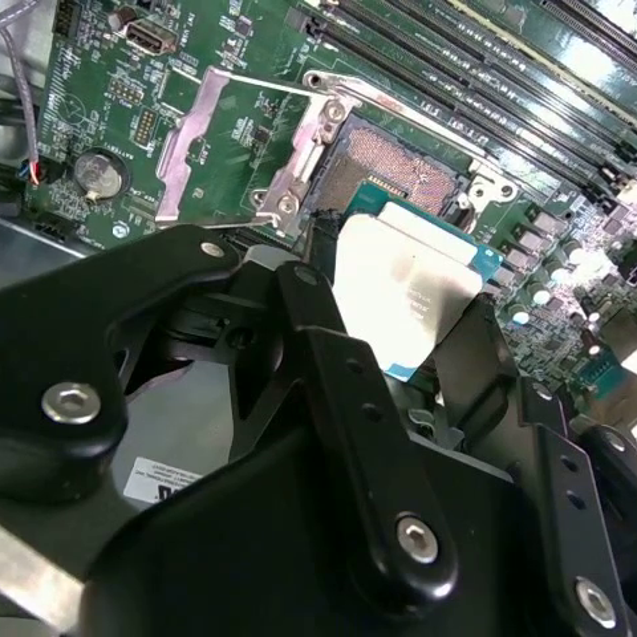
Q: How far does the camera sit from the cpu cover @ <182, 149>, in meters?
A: 0.223m.
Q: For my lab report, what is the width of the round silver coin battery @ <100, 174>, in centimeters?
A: 2.2cm.
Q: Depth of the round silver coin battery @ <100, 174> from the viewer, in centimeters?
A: 22.6cm.
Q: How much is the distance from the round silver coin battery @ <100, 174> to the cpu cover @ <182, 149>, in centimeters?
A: 3.8cm.
